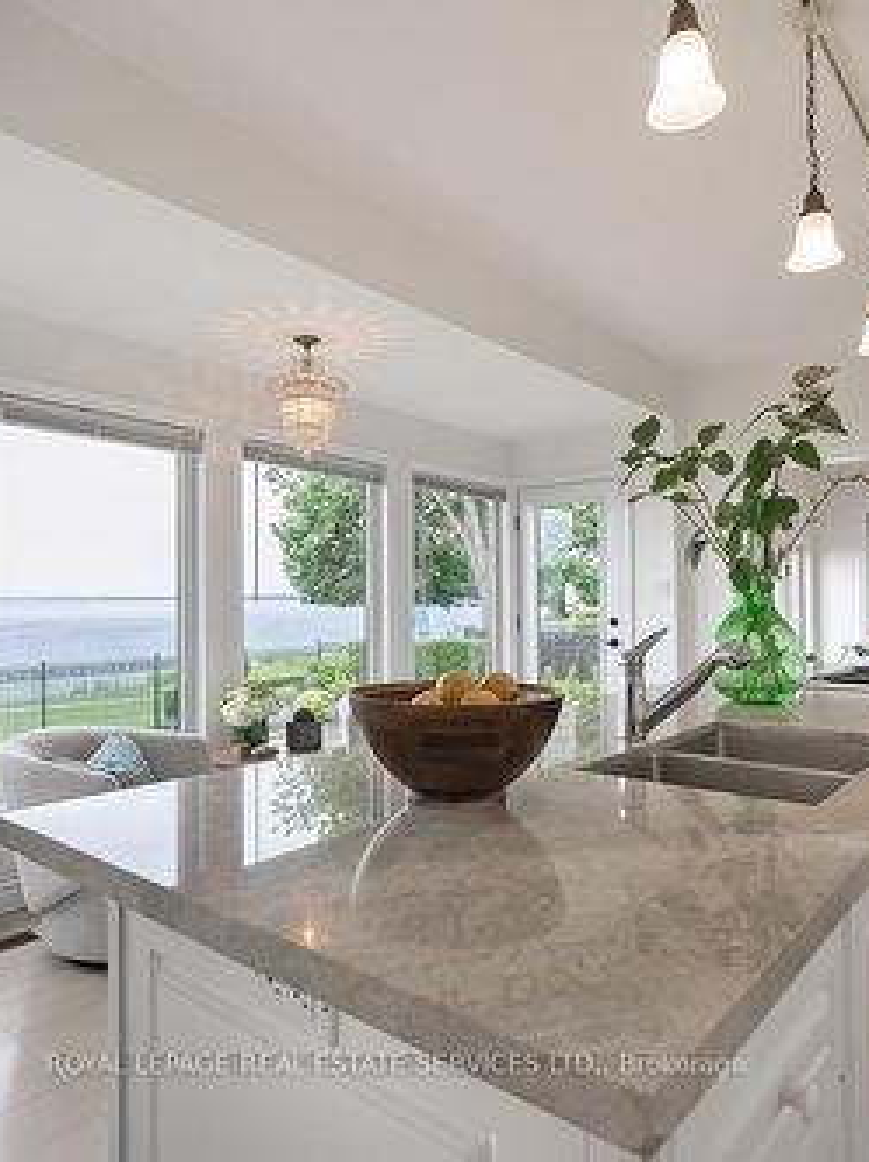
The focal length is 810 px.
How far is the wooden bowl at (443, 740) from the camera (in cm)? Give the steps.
Edge pixels: (349, 704), (562, 710)
Actual size ≈ 29.4 cm
Apparent size = √((562 − 349)² + (710 − 704)²) = 213 px
Depth = focal length × actual size / apparent size = 810 × 29.4 / 213 = 111.8 cm
